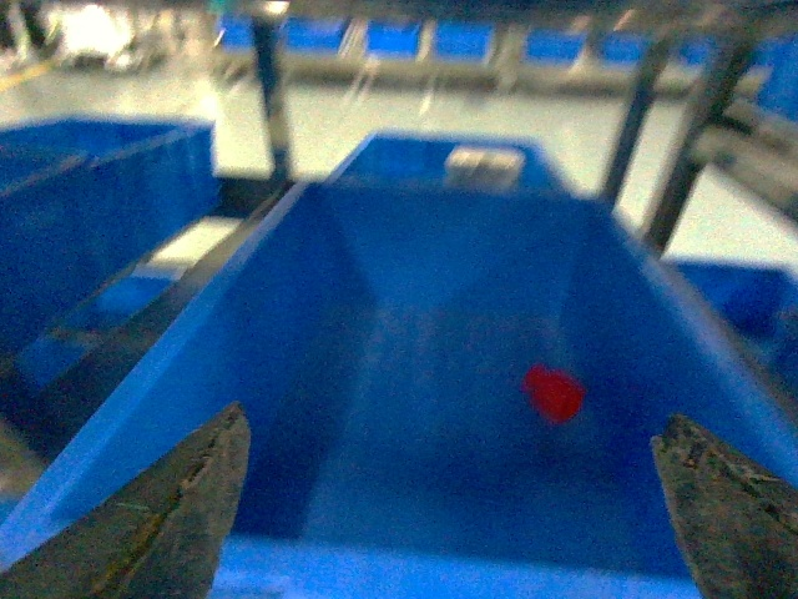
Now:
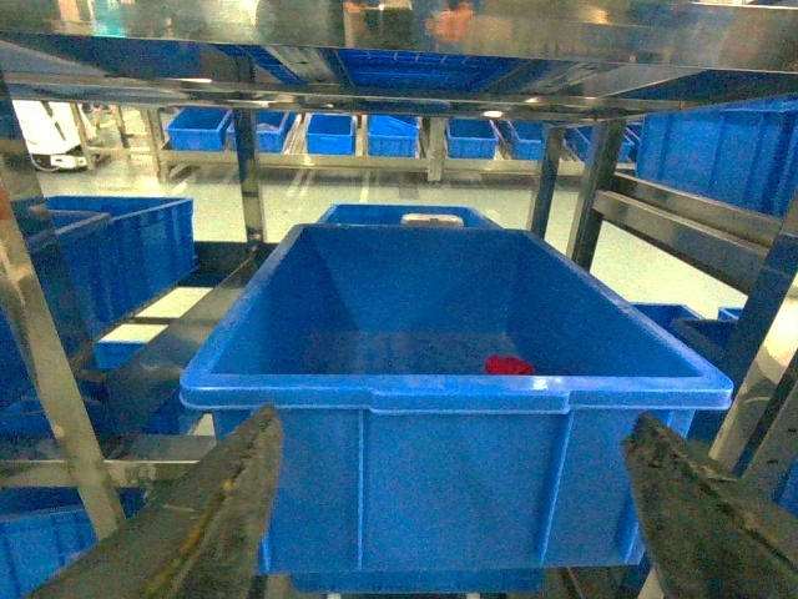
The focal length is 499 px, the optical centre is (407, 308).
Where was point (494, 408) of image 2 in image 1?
out of view
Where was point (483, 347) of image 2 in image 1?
[526, 340]
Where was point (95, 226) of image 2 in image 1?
[68, 173]
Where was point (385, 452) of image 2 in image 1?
out of view
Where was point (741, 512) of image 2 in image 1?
on the gripper
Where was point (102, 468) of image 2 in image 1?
hidden
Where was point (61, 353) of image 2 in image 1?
out of view
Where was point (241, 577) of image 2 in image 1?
on the gripper
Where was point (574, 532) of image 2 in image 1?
out of view
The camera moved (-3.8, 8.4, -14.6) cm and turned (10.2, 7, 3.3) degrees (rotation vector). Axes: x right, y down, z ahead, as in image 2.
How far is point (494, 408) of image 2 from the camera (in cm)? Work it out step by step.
In image 1: out of view, so can't triangulate
Estimated depth ≈ 30.2 cm
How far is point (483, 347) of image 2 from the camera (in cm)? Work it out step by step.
In image 1: (526, 340)
Lens distortion: small
With the camera's turn undone = (526, 340) rotated by (-10.2, -7, -3.3) degrees = (469, 424)
Disparity in y = 424 - 347 = 77 px
Pixels from centre = 424 - 308 = 116 px
Depth = (focal length * move down - pixels from centre * move ahead) / disparity = (499 * 8.4 - 116 * (-14.6)) / 77 = (4191.6 - (-1693.6)) / 77 = 5885.2 / 77 = 76.4 cm
